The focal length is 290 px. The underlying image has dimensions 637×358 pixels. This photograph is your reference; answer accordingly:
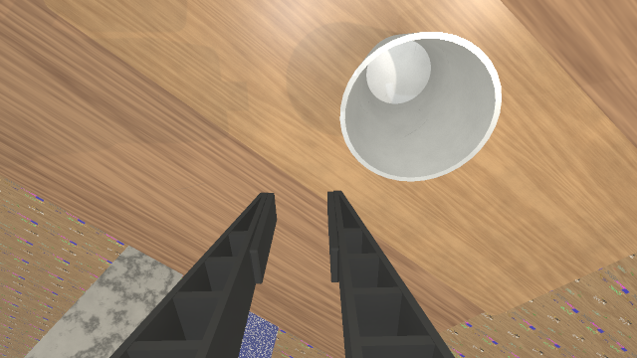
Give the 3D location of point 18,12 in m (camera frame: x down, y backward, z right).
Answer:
(-0.159, -0.280, -0.287)

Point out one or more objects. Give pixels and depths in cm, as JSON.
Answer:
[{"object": "cup", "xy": [420, 105], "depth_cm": 25.2}]

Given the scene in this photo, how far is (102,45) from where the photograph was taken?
0.284 m

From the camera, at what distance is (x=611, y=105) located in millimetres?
256

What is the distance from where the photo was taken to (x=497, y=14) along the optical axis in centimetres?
23.0

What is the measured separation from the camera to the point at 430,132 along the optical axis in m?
0.218

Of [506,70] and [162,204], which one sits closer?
[506,70]

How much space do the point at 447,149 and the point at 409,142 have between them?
32 mm

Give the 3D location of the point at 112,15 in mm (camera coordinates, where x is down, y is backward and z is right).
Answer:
(-150, -268, -188)

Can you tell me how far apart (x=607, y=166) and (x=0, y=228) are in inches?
99.99

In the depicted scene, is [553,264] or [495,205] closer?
[495,205]

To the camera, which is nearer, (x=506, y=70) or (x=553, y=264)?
(x=506, y=70)

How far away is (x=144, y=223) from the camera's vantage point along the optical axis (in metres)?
0.414

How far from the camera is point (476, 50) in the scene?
0.146 metres

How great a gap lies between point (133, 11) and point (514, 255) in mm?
479

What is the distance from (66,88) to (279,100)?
0.773 ft

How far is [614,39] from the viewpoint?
0.757 feet

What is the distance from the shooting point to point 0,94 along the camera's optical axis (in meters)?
0.332
